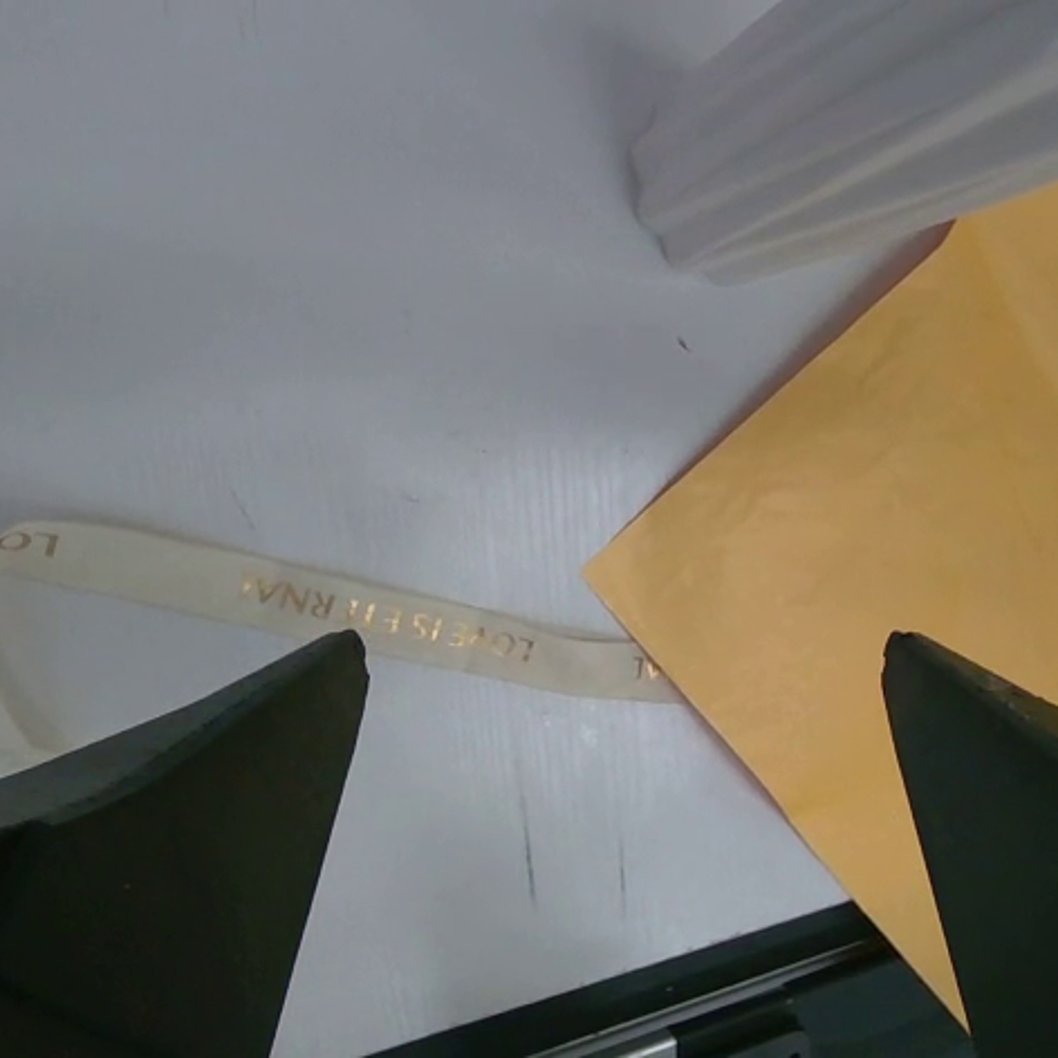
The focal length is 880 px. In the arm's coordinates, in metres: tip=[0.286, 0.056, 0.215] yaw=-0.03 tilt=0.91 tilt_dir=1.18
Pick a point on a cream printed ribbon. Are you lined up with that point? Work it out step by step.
Cream printed ribbon: at (119, 561)
Where the gripper would land if lowered straight down: (411, 570)
Gap right in the picture ≈ -0.094 m
Gap up in the picture ≈ 0.006 m
Picture right, in the arm's axes = (cos(yaw), sin(yaw)) = (cos(-0.03), sin(-0.03)) = (1.000, -0.030)
Picture up, in the arm's axes = (-sin(yaw), cos(yaw)) = (0.030, 1.000)
Move = gap right · picture right + gap up · picture up = -0.094 · (1.000, -0.030) + 0.006 · (0.030, 1.000) = (-0.094, 0.009) m
New position = tip + move = (0.286, 0.056) + (-0.094, 0.009) = (0.192, 0.065) m
Length of the move = √((-0.094)² + 0.009²) = 0.094 m
Lined up (within 0.02 m)? 0.094 ≥ 0.02, so no
